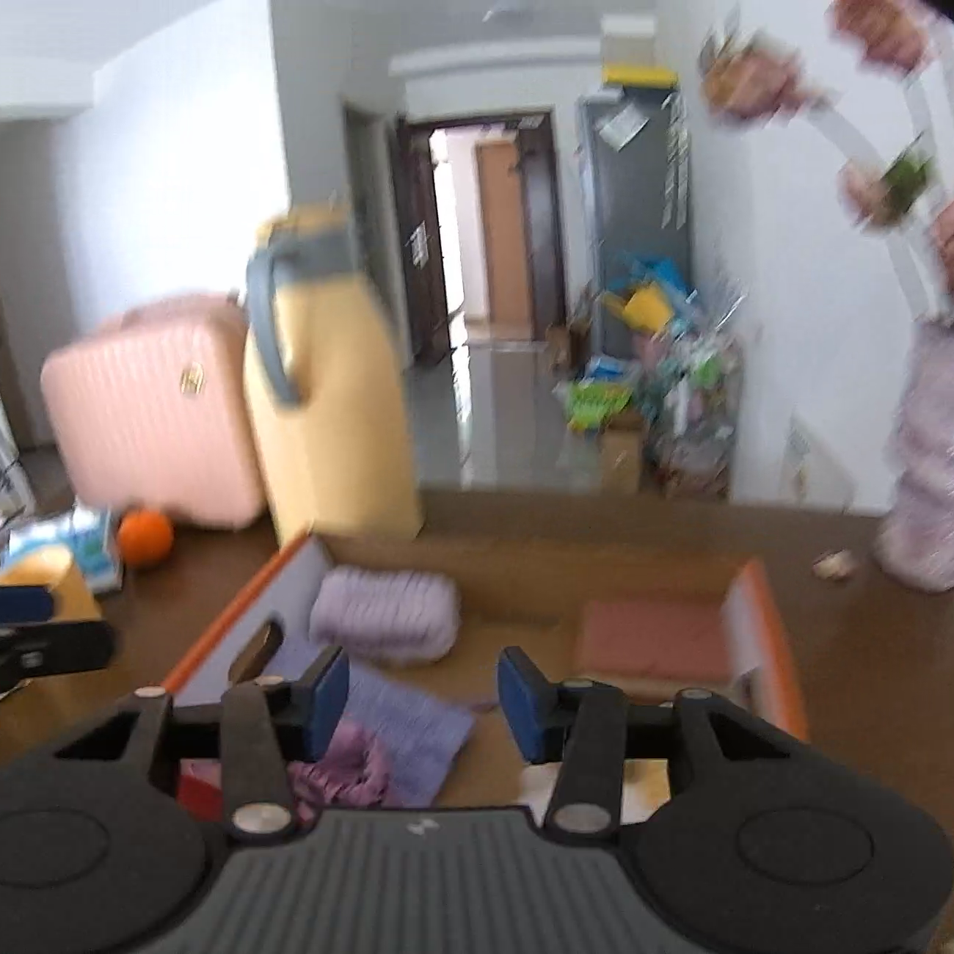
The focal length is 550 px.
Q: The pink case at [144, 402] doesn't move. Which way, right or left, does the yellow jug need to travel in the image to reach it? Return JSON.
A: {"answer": "left"}
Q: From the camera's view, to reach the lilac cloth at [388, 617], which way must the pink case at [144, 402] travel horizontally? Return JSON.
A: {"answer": "right"}
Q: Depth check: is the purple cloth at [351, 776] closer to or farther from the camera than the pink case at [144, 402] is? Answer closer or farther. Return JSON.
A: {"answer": "closer"}
